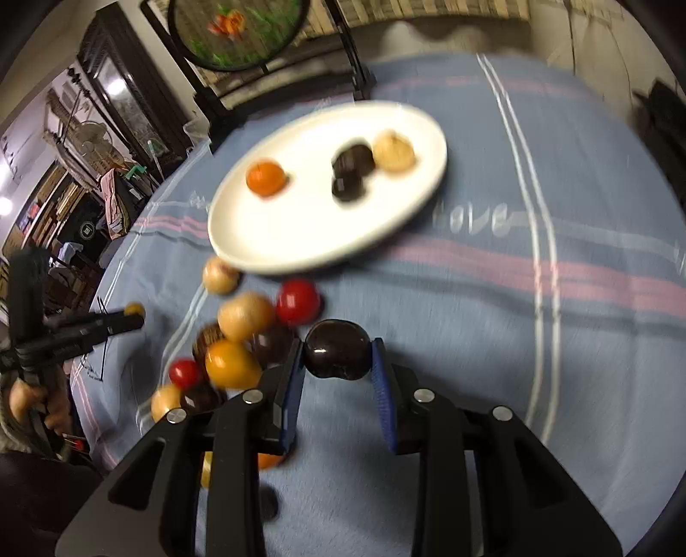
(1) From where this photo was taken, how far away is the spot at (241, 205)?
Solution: ~28.9 cm
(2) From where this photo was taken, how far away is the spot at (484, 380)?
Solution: ~12.6 cm
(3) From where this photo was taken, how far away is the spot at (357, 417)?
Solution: ~14.3 cm
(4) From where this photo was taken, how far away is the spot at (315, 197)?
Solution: ~25.6 cm
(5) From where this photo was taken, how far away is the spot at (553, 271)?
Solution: ~13.5 cm
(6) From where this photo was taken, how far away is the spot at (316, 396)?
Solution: ~16.0 cm
